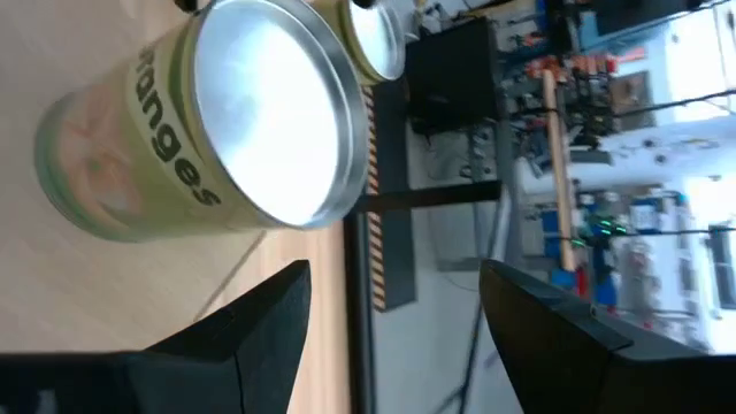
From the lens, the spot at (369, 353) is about 0.34 metres away.
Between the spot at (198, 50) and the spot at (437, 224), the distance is 2.72 metres.
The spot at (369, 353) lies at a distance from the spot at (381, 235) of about 1.69 metres.
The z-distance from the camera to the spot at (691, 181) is 3.48 metres.
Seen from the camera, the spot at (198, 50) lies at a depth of 0.09 metres.
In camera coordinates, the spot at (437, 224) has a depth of 2.74 metres.
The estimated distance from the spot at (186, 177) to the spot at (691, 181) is 4.61 metres.
